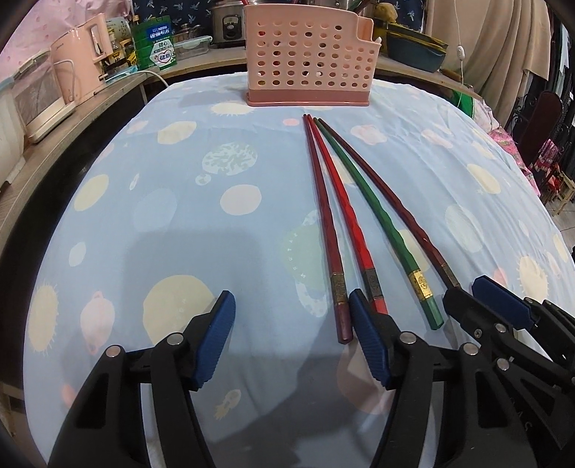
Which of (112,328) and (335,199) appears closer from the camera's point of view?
(112,328)

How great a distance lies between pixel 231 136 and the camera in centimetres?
21.7

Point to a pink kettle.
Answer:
[83, 72]

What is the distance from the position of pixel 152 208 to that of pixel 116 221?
0.120 feet

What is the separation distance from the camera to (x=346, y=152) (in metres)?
0.206

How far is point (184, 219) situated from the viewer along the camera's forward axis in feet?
0.505

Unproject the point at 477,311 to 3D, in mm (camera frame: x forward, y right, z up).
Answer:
(88, 104, -43)

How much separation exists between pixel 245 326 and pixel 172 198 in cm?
11.7

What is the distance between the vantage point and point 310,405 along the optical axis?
0.089 metres

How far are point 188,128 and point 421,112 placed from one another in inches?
14.35

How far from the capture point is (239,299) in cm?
12.2

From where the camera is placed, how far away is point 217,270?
13.2 cm

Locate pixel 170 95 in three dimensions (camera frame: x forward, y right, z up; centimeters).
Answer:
(31.8, -21.2, 24.9)

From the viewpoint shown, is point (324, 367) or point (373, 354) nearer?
point (373, 354)

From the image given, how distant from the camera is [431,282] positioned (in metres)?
0.127

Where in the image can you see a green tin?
(157, 52)

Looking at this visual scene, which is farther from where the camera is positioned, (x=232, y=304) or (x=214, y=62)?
(x=214, y=62)

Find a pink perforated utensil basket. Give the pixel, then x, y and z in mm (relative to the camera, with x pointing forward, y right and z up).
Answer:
[308, 55], at (226, 26, 227)

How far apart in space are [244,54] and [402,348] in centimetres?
70.1

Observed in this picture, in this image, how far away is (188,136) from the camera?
219 mm
